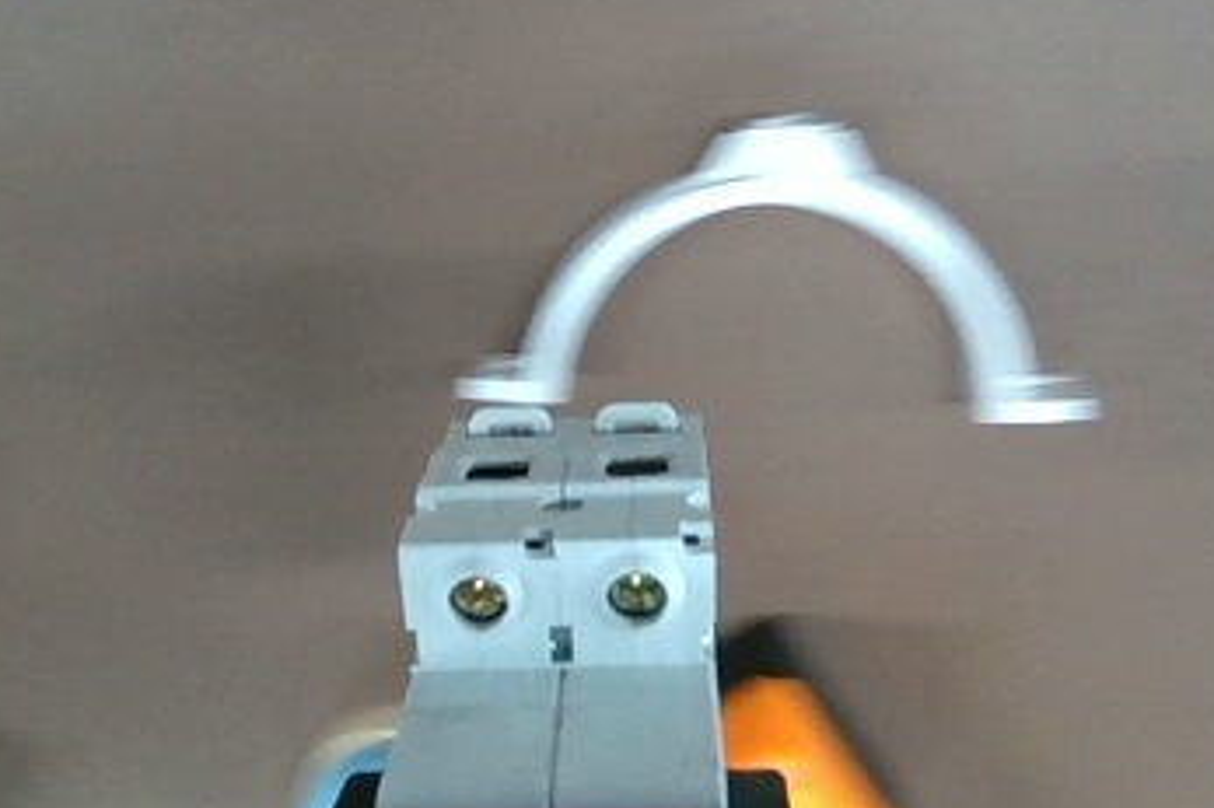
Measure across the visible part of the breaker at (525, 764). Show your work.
Physical size ≈ 3.6 cm
Endpoints: (378, 768), (724, 760)
Size in pixels = sqrt((724 - 378)^2 + (768 - 760)^2) = 346 px
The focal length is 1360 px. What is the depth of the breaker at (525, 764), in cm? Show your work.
Distance from the camera = focal length * physical size / size in pixels = 1360 * 3.6 / 346 = 14.2 cm
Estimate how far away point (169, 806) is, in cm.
41.2
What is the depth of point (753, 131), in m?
0.321
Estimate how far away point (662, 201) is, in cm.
32.7
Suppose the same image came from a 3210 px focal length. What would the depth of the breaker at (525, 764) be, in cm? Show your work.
Distance from the camera = focal length * physical size / size in pixels = 3210 * 3.6 / 346 = 33.4 cm
